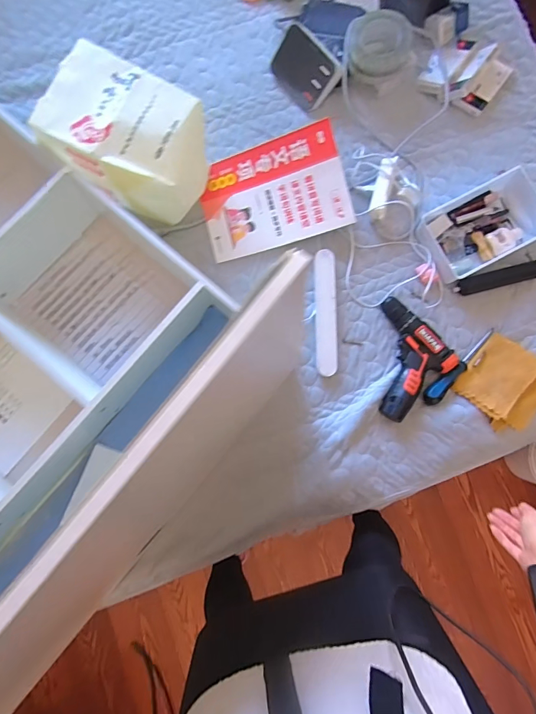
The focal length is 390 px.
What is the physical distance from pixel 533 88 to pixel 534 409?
0.684 meters

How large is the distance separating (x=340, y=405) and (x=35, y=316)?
626 mm

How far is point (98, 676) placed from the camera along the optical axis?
1.066 m

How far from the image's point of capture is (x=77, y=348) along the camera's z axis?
76.6 cm

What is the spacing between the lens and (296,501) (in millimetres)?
724

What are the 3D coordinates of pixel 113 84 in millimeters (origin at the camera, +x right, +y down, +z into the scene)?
(-263, -463, 662)

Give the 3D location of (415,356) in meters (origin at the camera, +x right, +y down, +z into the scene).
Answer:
(0.285, -0.001, 0.752)

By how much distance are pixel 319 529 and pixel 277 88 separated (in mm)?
1140

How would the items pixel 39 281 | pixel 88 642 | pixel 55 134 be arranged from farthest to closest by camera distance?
pixel 88 642 > pixel 39 281 > pixel 55 134

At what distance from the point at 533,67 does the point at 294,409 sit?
2.938 ft

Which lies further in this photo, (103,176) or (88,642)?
(88,642)

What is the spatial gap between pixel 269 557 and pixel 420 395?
2.300ft

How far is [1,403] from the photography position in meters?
0.735

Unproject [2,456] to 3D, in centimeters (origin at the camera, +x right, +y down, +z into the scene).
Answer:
(-49.6, 18.6, 72.6)

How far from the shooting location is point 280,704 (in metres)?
0.334

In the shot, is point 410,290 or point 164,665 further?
point 164,665

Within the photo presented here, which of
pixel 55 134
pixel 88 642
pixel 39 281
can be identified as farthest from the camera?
pixel 88 642

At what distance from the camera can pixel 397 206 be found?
0.794m

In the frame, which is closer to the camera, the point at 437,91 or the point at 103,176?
the point at 103,176

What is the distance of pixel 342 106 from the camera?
833mm

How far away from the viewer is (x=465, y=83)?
0.780 metres

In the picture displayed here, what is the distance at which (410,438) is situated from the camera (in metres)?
0.751

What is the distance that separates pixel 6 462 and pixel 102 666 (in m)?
0.741
